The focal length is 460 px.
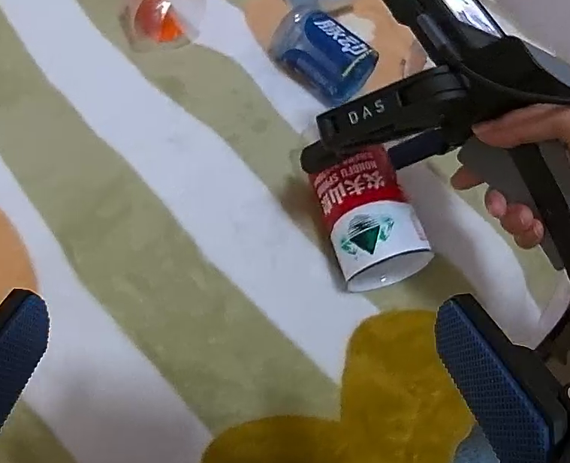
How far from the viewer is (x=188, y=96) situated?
35.0 centimetres

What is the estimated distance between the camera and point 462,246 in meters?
0.355

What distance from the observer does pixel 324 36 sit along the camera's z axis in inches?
14.85

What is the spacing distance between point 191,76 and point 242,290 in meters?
0.192

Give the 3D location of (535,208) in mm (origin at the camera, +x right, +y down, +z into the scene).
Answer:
(125, -8, 208)

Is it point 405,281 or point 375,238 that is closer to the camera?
point 375,238

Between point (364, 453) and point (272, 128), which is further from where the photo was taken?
point (272, 128)

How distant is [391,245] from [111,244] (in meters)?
0.166

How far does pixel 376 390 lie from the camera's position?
271 mm

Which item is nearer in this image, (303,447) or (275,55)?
(303,447)

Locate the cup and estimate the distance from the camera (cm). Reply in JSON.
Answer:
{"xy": [368, 219], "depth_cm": 27.9}

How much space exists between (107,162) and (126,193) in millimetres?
29

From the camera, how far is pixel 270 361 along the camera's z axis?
10.18 inches

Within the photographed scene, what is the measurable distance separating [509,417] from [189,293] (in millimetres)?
209

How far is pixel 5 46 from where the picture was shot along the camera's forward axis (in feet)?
1.036

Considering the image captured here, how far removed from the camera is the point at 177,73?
0.361 m

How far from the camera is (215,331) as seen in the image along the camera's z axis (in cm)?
25.7

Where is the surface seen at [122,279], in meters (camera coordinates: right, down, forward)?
(-0.092, 0.029, 0.254)
